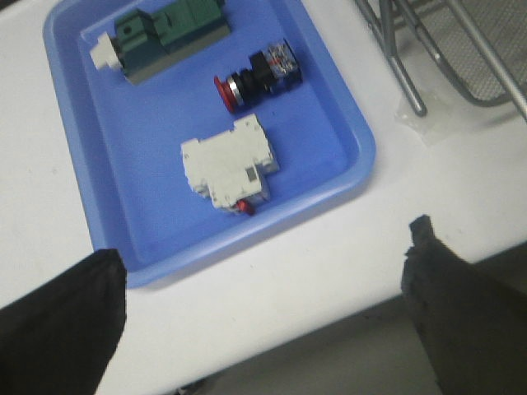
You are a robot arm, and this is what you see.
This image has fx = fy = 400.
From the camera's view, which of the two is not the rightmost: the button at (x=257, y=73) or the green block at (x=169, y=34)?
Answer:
the green block
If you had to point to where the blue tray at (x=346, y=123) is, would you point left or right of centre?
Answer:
right
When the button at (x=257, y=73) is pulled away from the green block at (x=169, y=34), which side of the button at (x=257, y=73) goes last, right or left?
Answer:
left
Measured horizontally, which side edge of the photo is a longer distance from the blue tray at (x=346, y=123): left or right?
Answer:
left
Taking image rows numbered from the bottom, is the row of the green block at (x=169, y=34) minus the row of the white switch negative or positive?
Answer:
positive
